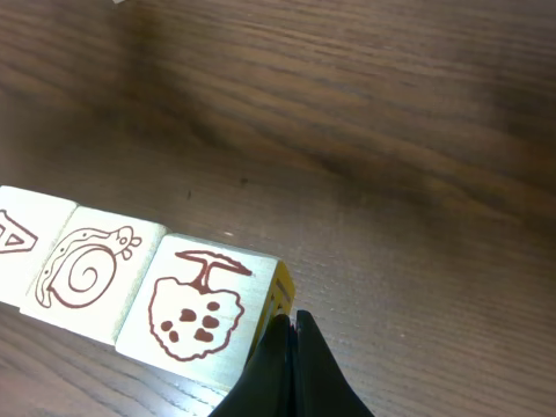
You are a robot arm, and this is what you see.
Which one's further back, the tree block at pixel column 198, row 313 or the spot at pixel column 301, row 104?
The spot at pixel column 301, row 104
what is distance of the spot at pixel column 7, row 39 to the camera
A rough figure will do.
About 30 centimeters
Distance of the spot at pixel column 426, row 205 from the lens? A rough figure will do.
About 22 centimeters
